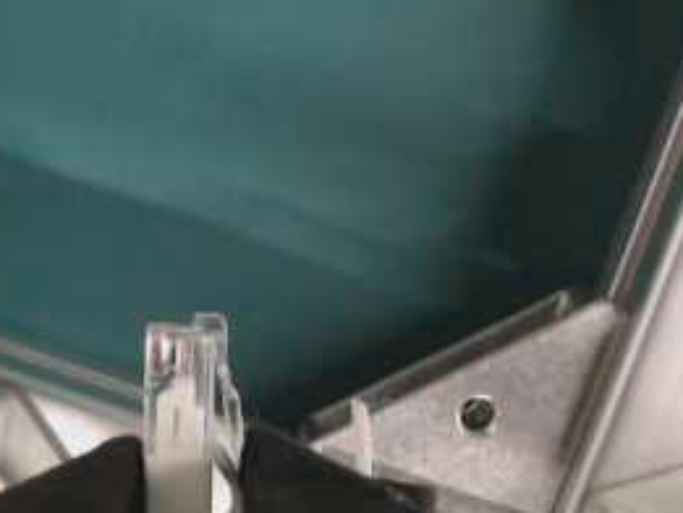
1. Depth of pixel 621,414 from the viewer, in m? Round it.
The depth of pixel 621,414 is 0.19 meters.
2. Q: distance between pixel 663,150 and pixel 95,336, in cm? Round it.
Taking depth into account, pixel 663,150 and pixel 95,336 are 7 centimeters apart.
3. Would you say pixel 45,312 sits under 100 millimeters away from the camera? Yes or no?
no
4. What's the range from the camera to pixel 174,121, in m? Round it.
The distance from the camera to pixel 174,121 is 0.22 meters.
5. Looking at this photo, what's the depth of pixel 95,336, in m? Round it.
The range from the camera to pixel 95,336 is 0.22 meters.
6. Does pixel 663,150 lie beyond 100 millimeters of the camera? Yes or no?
yes
